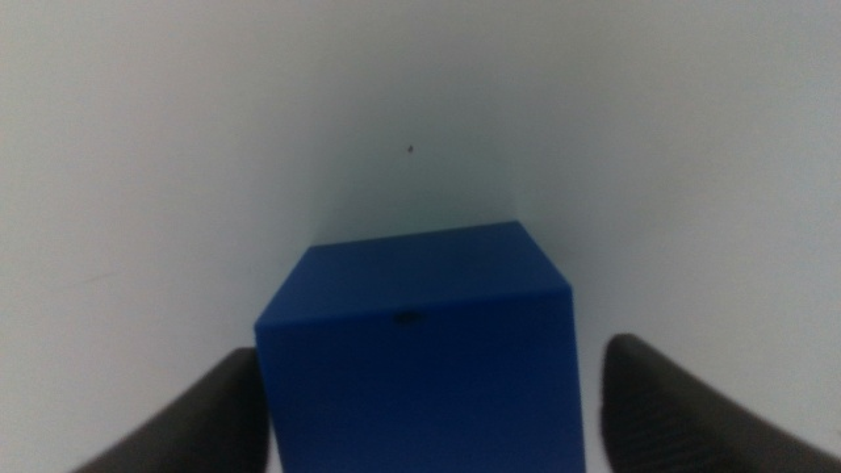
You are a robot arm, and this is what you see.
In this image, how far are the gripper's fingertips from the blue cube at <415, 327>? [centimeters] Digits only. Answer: 2.6
